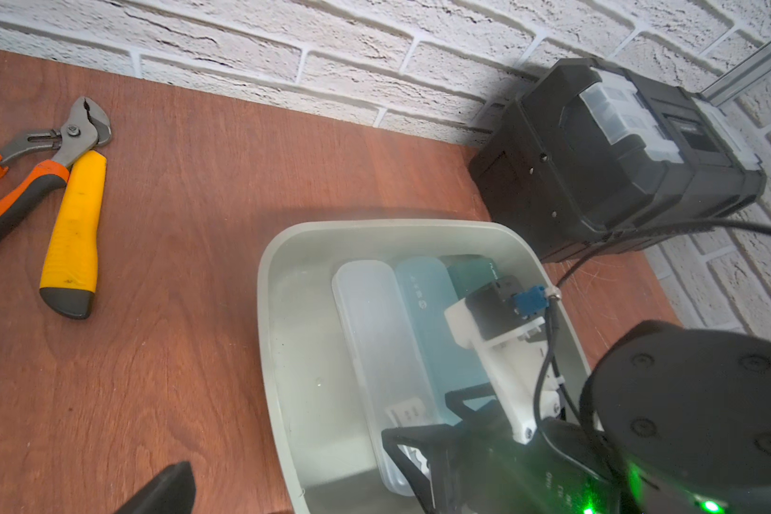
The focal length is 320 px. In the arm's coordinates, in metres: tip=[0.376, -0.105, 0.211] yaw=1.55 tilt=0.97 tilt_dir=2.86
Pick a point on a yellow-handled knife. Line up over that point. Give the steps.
Yellow-handled knife: pixel (71, 261)
Where the gripper would land: (261, 462)
Offset right in the image: about -0.166 m
Offset up in the image: about 0.137 m
Image right, in the arm's axes = (cos(yaw), sin(yaw)) = (cos(1.55), sin(1.55)) = (0.021, 1.000)
Image up, in the arm's axes = (-sin(yaw), cos(yaw)) = (-1.000, 0.021)
Move = offset right * image right + offset up * image up = -0.166 * (0.021, 1.000) + 0.137 * (-1.000, 0.021) = (-0.140, -0.163) m
Goal = tip + move = (0.376, -0.105) + (-0.140, -0.163) = (0.236, -0.268) m
Distance to move = sqrt((-0.140)^2 + (-0.163)^2) = 0.215 m
Lined up to begin with (within 0.02 m)? 0.215 >= 0.02, so no
